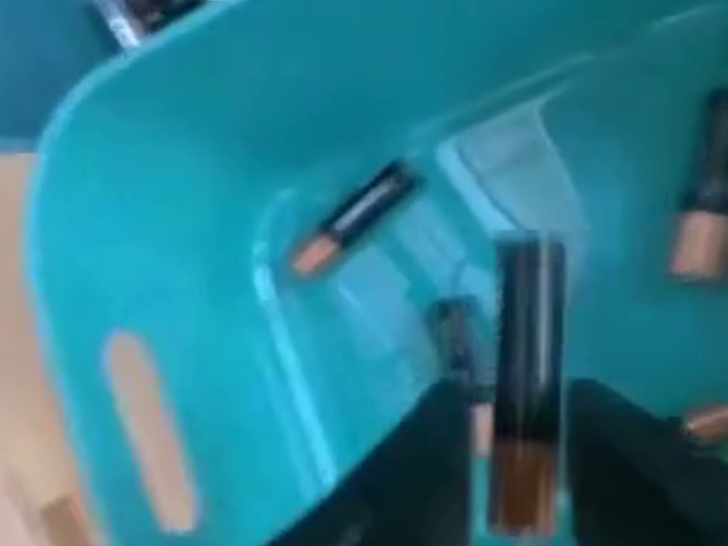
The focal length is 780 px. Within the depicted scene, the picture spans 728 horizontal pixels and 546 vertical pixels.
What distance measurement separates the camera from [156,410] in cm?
24.8

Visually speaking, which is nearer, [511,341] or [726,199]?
[511,341]

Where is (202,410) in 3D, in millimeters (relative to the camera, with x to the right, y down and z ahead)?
(-41, 36, 206)

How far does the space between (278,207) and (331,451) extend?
0.074 metres

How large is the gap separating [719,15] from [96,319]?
0.565 feet

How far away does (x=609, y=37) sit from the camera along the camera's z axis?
201 millimetres

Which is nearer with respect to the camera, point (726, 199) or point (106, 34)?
point (726, 199)

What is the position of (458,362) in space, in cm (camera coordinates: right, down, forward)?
(2.7, 2.5, 21.8)

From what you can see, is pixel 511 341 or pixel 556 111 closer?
pixel 511 341

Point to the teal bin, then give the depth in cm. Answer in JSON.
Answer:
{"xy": [678, 65], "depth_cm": 19.9}

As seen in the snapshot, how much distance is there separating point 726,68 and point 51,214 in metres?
0.167

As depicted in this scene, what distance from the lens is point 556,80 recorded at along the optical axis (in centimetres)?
21.0

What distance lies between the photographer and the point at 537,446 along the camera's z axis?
105 mm

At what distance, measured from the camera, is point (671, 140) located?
20.0cm

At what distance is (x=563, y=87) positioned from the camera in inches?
8.24

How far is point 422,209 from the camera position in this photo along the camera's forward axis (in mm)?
223

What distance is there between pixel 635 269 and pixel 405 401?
2.94 inches

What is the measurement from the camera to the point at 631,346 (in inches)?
7.99
